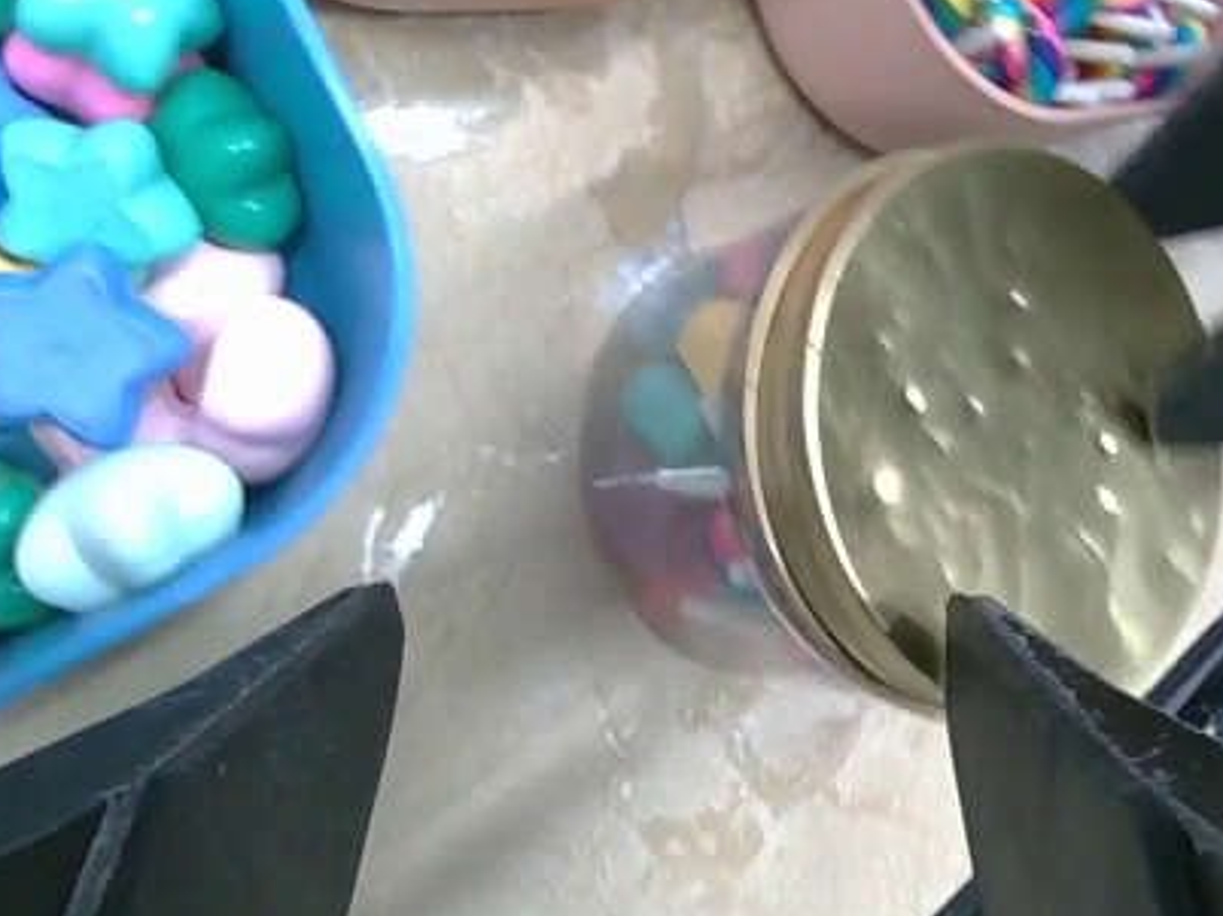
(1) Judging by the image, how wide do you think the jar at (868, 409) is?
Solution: 90 mm.
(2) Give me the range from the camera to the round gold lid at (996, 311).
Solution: 165 mm.
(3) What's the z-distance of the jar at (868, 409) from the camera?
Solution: 151 mm.
